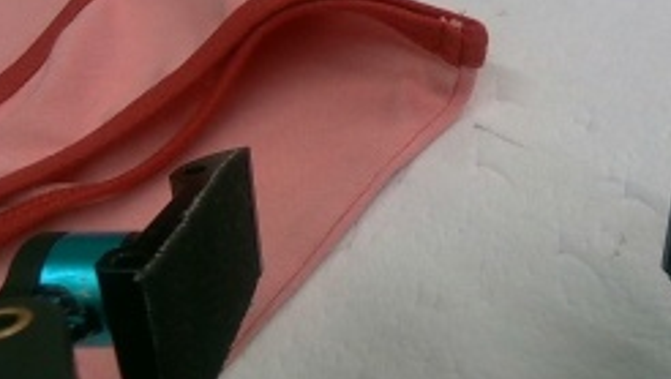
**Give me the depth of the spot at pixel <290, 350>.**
About 12.4 cm.

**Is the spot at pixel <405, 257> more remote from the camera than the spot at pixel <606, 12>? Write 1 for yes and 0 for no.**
0

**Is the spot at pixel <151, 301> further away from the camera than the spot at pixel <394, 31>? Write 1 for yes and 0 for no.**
0

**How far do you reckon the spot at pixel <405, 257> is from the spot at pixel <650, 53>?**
About 8.2 cm.

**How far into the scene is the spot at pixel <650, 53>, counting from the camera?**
About 14.1 cm.

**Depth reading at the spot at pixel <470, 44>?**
About 13.5 cm.

